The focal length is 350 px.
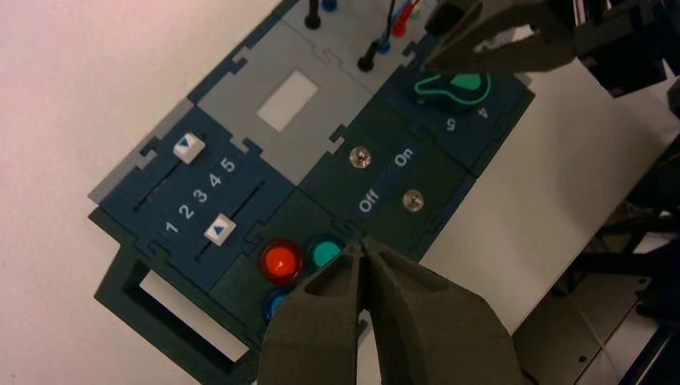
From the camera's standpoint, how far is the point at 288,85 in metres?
0.275

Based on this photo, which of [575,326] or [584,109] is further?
[575,326]

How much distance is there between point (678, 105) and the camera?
31.9cm

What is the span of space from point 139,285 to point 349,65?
236mm

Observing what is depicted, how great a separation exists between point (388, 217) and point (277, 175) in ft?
0.300

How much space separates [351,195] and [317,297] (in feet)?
0.604

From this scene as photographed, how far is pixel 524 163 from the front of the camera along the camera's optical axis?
36.0 cm

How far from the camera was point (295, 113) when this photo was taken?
27.2cm

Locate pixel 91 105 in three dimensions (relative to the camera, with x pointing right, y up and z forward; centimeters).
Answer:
(-19.6, 7.1, 27.2)

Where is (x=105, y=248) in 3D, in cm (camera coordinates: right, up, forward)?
(-17.8, -4.0, 26.3)

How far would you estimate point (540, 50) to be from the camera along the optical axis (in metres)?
0.174

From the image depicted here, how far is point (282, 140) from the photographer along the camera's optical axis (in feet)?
0.878

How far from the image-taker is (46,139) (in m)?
0.265

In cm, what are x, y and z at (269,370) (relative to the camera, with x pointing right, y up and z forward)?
(-1.4, -3.5, 6.9)

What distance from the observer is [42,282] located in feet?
0.832

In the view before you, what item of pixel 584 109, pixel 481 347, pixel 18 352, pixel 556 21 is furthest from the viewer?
pixel 584 109

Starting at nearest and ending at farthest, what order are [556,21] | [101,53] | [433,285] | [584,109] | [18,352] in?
[433,285] → [556,21] → [18,352] → [101,53] → [584,109]

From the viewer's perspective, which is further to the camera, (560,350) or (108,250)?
(560,350)

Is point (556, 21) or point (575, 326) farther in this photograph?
point (575, 326)

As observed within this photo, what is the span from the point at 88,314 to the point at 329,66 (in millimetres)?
264

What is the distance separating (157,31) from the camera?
0.287 metres

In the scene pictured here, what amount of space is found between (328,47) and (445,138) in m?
0.121

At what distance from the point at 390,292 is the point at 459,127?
228 millimetres
